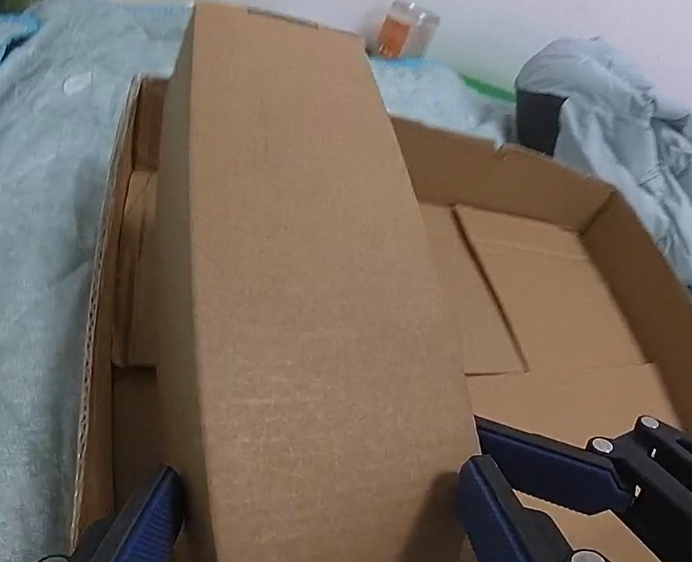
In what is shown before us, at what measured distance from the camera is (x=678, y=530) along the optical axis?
102 mm

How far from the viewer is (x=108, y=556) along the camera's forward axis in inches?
2.83

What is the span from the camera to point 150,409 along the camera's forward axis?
20.7cm

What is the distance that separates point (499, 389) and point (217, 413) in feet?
0.749

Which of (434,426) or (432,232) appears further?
(432,232)

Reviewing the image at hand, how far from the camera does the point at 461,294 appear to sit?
341 mm

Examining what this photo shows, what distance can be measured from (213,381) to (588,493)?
0.116m

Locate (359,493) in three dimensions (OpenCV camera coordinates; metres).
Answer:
(0.004, 0.052, 0.113)

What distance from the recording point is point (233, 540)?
0.310ft

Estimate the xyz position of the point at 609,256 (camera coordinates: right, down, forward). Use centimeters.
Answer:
(26.1, -3.0, 43.5)

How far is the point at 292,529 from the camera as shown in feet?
0.334

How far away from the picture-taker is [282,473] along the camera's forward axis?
4.24 inches

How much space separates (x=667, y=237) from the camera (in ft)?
1.580

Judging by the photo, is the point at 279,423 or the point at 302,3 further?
the point at 302,3

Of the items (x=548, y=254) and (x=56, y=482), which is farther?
(x=548, y=254)

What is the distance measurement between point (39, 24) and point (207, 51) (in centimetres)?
39.2

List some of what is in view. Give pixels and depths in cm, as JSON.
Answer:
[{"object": "open carton", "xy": [676, 295], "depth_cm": 36.4}, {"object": "jar", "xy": [404, 29], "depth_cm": 67.2}, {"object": "bundled quilt", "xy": [661, 160], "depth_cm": 49.5}, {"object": "box", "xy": [306, 263], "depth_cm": 14.1}]

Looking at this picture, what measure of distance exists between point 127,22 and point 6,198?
0.368 m
